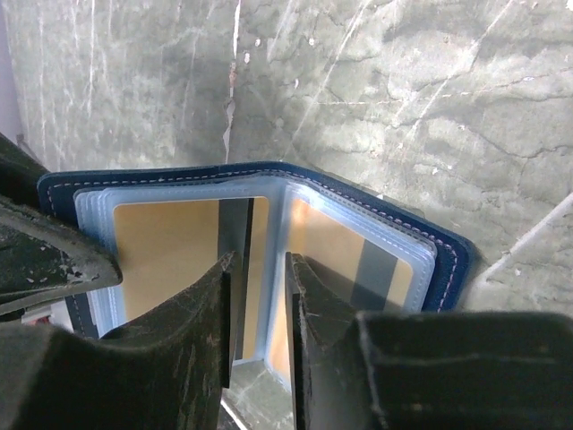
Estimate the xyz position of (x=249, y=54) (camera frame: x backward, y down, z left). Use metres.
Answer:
(-0.156, -0.065, 0.015)

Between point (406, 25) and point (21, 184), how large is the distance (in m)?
0.14

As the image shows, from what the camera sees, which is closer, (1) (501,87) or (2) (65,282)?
(1) (501,87)

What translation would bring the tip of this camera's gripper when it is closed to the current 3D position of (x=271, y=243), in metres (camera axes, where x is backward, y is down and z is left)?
(-0.004, -0.007, -0.003)

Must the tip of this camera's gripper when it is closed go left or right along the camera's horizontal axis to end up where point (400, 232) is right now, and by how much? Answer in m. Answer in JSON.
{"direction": "right", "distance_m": 0.042}

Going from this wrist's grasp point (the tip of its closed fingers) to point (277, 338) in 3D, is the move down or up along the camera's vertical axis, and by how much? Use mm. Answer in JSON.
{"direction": "down", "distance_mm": 37}

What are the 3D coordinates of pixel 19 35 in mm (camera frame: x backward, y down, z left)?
(-447, -212, 317)

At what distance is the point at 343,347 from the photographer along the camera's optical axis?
0.138 feet

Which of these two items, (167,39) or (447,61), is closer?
(447,61)

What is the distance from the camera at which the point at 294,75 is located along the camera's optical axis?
0.14 m

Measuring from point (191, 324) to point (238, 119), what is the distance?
0.11m

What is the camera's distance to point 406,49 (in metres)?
0.11

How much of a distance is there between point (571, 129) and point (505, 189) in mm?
19

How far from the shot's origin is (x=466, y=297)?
0.11 meters

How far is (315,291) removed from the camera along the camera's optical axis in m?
0.10

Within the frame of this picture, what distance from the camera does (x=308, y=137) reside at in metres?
0.14

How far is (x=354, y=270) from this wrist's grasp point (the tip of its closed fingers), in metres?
0.04

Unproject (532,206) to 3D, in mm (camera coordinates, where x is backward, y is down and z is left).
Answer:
(-94, -2, -59)

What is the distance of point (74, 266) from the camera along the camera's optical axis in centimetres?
12.8

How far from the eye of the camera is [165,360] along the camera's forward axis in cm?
5.5

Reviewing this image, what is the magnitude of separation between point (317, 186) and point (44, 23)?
36.9 cm

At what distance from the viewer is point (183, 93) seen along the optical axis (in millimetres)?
200

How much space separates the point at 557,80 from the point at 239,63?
4.54 inches

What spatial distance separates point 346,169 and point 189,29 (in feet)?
0.37

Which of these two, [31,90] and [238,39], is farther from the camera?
[31,90]

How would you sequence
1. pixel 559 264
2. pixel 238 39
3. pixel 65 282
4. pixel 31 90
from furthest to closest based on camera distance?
pixel 31 90
pixel 238 39
pixel 65 282
pixel 559 264

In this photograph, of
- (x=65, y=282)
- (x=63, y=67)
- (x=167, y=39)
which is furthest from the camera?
(x=63, y=67)
